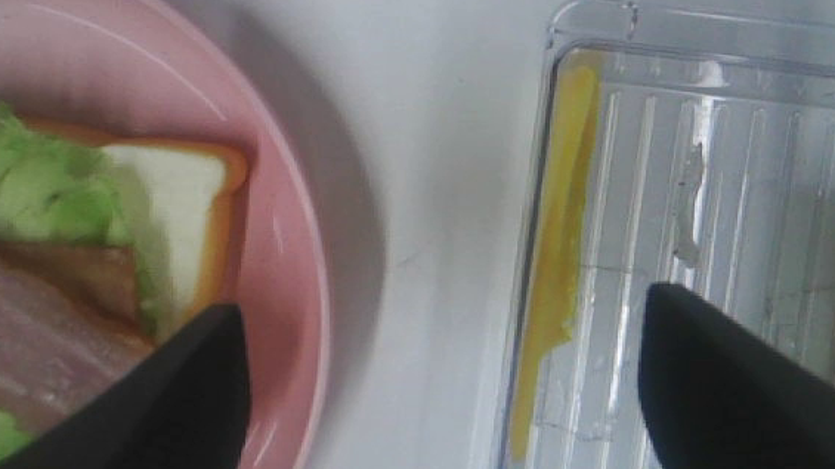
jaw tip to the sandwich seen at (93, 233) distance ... 13.3 cm
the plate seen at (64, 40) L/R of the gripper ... left
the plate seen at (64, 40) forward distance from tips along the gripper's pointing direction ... 13.3 cm
